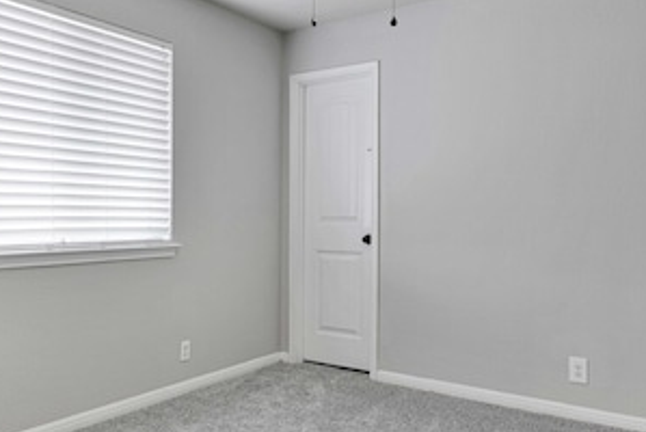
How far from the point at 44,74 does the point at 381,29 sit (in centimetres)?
214

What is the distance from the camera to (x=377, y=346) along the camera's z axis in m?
4.05

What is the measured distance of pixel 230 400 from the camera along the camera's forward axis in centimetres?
356

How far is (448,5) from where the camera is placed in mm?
3791

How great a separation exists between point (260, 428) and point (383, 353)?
3.87 ft

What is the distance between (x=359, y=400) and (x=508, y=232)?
4.38ft

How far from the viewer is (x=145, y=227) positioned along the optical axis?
351cm

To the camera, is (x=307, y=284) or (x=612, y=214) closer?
(x=612, y=214)

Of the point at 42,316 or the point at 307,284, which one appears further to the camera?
the point at 307,284

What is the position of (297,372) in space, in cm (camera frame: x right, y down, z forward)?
(-18, 110, 421)

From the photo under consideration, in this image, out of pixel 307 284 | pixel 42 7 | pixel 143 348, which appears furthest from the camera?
pixel 307 284

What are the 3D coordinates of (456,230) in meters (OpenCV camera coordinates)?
(0.83, 0.09, 3.77)

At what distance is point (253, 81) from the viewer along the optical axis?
14.0 feet

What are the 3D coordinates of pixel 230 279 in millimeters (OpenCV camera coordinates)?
(-631, 436, 4083)

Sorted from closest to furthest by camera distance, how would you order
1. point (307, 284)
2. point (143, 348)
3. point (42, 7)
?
point (42, 7)
point (143, 348)
point (307, 284)

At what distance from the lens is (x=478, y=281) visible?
3.68m

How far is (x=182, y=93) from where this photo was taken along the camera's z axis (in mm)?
3713

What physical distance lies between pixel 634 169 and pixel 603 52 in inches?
25.3

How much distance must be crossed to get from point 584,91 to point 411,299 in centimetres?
159

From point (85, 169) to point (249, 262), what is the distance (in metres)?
1.42

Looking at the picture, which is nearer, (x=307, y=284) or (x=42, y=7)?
(x=42, y=7)

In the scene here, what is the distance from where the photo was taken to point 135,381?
3401 millimetres

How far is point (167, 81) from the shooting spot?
3.63 m
